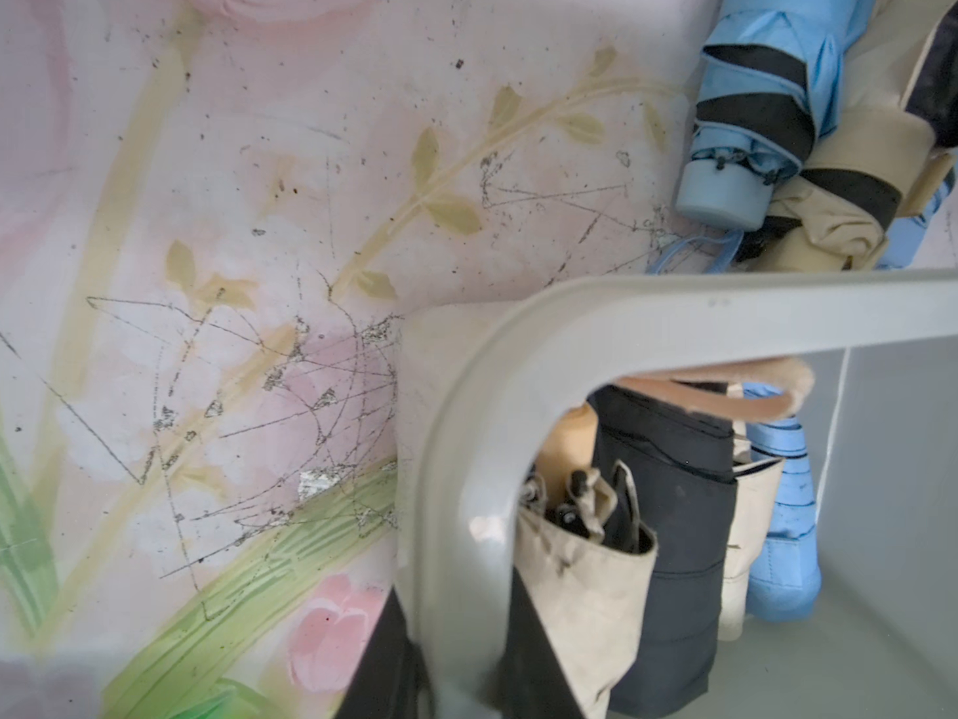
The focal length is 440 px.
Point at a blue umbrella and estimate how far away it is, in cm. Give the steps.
Position in the image: (795, 8)
Endpoints: (707, 67), (838, 106)
Size in the image = √((838 − 707)² + (106 − 67)²) = 137 px
Actual size ≈ 6.6 cm
Distance from the camera = focal length × actual size / size in the image = 440 × 6.6 / 137 = 21.2 cm
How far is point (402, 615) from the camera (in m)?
0.068
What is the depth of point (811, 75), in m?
0.199
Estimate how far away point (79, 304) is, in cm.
18.0
